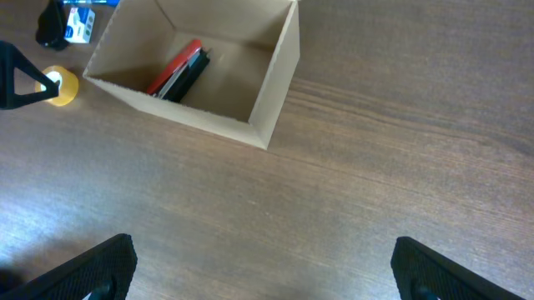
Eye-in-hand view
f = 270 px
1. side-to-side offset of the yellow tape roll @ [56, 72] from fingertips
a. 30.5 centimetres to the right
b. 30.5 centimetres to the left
b
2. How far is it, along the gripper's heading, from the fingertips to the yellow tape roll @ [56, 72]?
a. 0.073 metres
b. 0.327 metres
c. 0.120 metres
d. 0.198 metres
b
